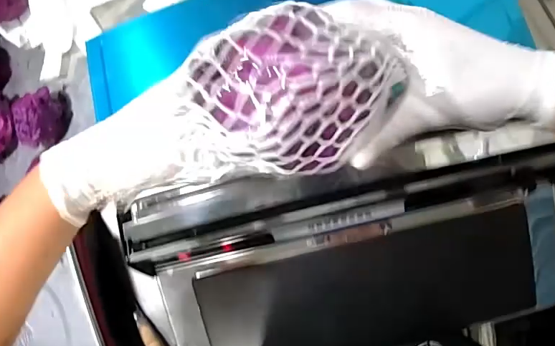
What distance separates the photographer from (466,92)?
0.22 meters

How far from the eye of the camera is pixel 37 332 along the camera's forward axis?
51.5 cm

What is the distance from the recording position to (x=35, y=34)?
665mm

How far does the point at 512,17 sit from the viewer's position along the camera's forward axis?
41.1cm

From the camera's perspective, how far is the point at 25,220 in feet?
0.73

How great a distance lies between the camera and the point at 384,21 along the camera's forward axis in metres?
0.24

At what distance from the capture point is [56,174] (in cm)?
22.8

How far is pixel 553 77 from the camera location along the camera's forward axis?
21.0cm

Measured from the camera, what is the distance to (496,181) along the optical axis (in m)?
0.44

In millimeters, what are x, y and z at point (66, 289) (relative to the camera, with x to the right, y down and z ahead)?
(-278, 146, 518)
